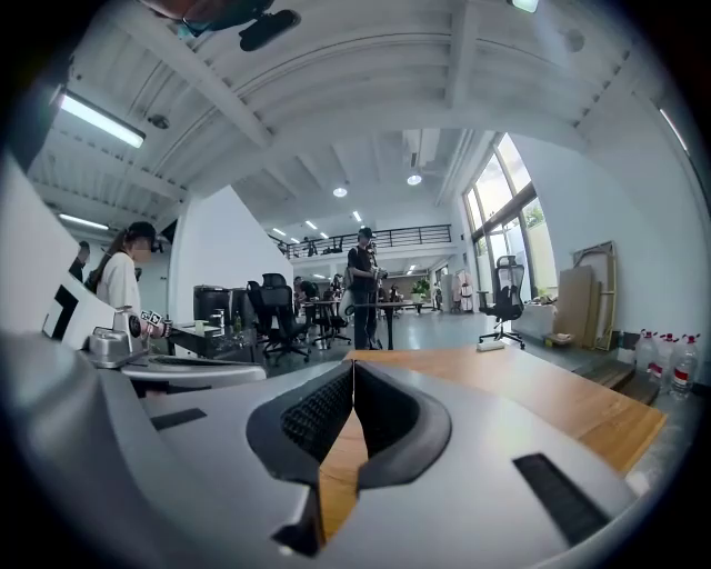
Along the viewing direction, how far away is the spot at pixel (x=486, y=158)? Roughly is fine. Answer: 3.22 meters
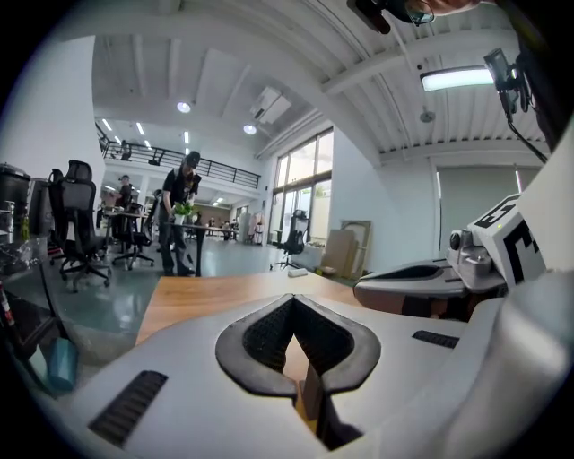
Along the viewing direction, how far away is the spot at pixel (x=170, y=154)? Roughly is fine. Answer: 4.09 meters
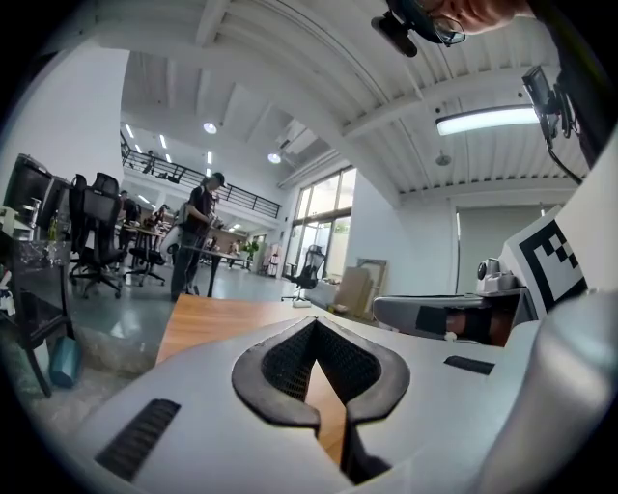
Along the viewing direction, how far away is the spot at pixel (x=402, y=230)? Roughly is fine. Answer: 2.62 meters
